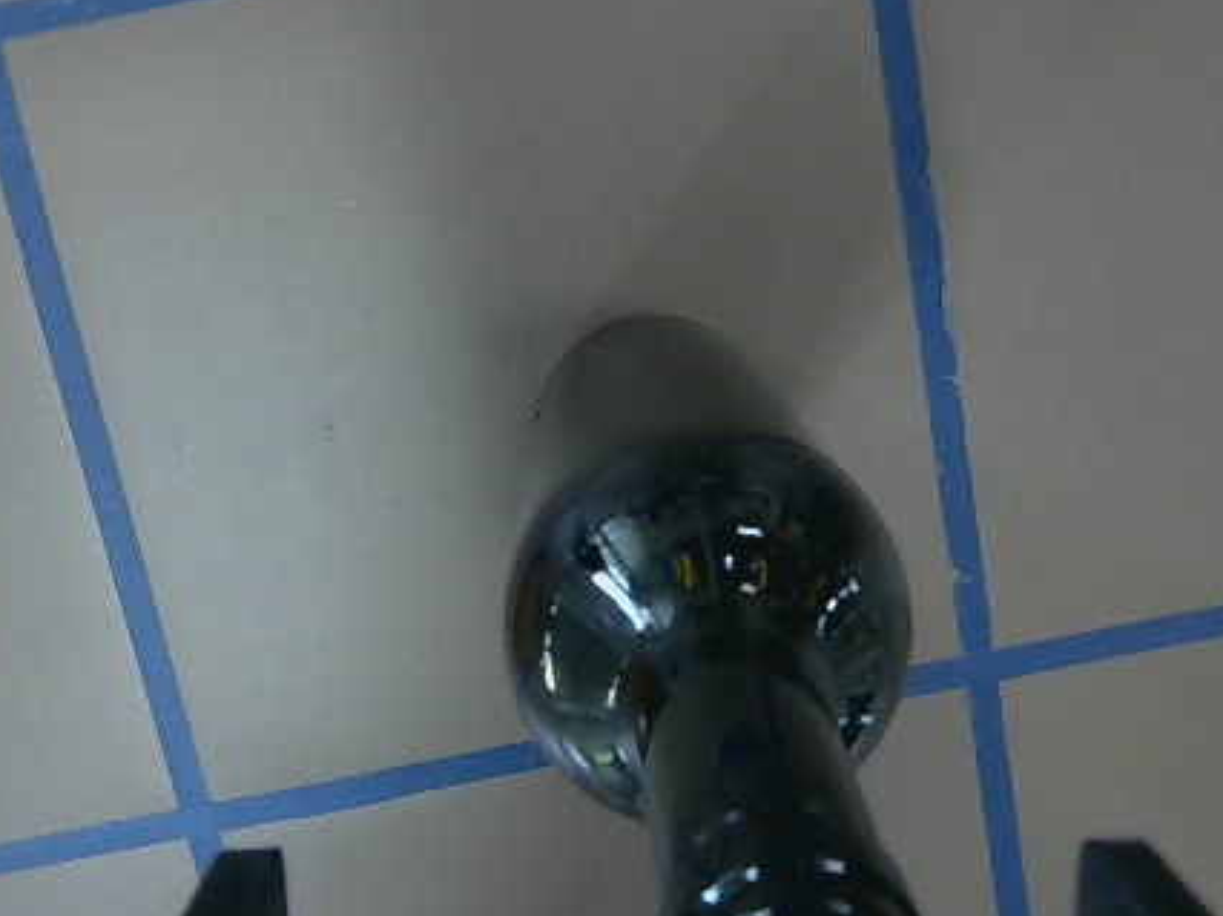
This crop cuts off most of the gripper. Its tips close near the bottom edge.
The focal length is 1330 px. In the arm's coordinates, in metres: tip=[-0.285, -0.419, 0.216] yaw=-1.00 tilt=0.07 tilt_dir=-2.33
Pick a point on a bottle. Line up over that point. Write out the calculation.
Bottle: pixel (707, 621)
Where the gripper would land: (674, 882)
Gap right in the image ~ 0.011 m
Gap up in the image ~ 0.015 m
Image right, in the arm's axes = (cos(yaw), sin(yaw)) = (cos(-1.00), sin(-1.00)) = (0.540, -0.841)
Image up, in the arm's axes = (-sin(yaw), cos(yaw)) = (0.841, 0.540)
Move = gap right * image right + gap up * image up = 0.011 * (0.540, -0.841) + 0.015 * (0.841, 0.540) = (0.019, -0.001) m
Goal = tip + move = (-0.285, -0.419) + (0.019, -0.001) = (-0.266, -0.420) m
Distance to move = sqrt(0.019**2 + (-0.001)**2) = 0.019 m
Already lined up (within 0.02 m)? 0.019 < 0.02, so yes
